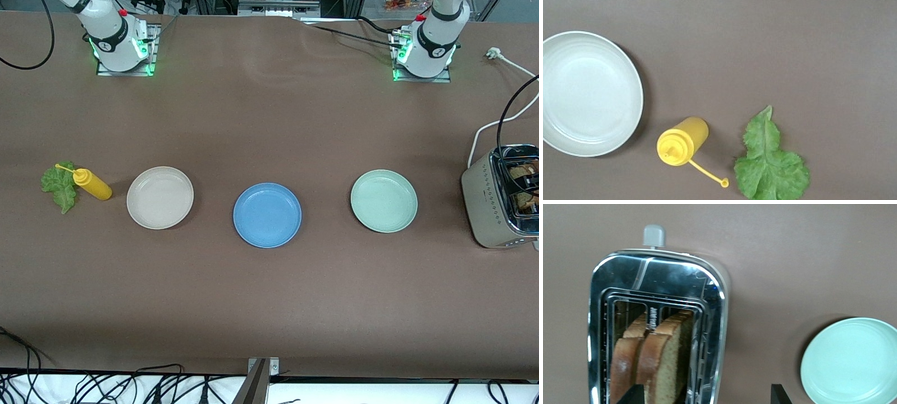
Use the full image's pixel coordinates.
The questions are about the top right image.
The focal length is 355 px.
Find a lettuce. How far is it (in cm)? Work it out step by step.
Position in the image: (768, 168)
Opposite edges: (737, 180), (786, 150)
Span in the image = sqrt((786 - 737)^2 + (180 - 150)^2) = 57 px
Actual span ≈ 9.3 cm
Depth = focal length * actual span / span in the image = 355 * 9.3 / 57 = 57.9 cm
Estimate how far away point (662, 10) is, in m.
0.555
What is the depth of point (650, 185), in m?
0.604
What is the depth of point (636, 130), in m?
0.589
